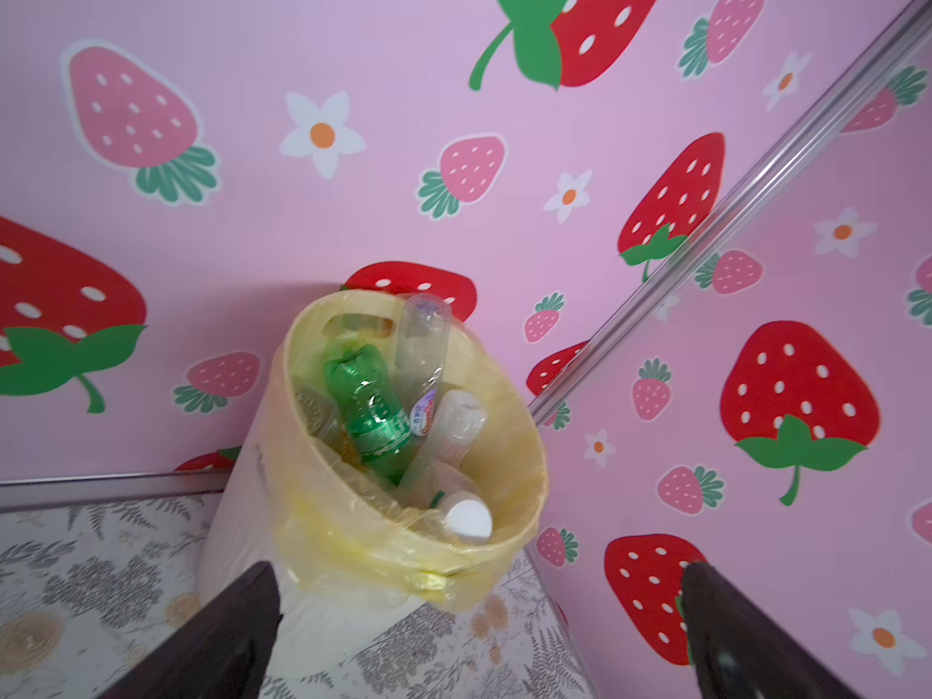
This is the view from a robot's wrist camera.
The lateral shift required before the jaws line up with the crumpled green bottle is 110 millimeters left.
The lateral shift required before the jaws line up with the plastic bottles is 41 millimeters left.
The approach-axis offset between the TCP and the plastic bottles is 300 millimeters.
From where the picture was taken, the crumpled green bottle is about 423 millimeters away.
